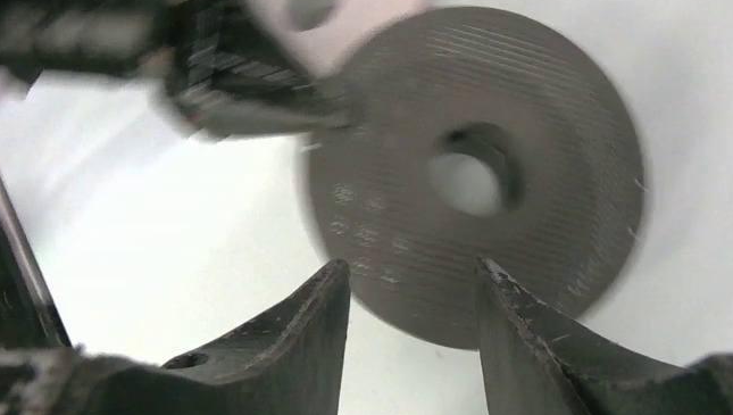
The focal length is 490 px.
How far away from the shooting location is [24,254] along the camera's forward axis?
20.46 inches

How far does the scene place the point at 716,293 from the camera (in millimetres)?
289

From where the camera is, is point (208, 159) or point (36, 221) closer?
point (208, 159)

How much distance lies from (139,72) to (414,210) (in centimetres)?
15.9

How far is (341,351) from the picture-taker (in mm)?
128

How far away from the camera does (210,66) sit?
0.252m

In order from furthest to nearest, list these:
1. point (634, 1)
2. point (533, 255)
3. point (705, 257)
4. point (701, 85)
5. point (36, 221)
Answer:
point (36, 221), point (634, 1), point (701, 85), point (705, 257), point (533, 255)

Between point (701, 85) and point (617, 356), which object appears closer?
point (617, 356)

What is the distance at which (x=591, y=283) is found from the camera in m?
0.253

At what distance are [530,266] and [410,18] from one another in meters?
0.155

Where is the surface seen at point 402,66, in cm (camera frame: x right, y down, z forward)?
(2.1, -7.9, 27.4)

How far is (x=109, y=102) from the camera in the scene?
571mm

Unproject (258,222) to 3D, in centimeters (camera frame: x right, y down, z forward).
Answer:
(-9.3, 1.3, 43.6)

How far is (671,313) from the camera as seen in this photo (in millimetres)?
294

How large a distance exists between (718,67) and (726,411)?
0.411 m

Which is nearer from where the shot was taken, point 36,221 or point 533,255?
point 533,255

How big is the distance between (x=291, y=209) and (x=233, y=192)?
0.066 metres

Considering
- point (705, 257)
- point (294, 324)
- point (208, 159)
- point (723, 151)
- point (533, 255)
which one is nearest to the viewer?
point (294, 324)

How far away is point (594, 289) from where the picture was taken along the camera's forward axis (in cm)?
25.2

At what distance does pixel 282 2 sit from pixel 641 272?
0.363 m

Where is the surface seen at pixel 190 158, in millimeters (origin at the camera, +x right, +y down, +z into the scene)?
(-170, -47, 494)

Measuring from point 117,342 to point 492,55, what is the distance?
38.7 centimetres

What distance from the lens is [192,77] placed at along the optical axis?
0.247 m
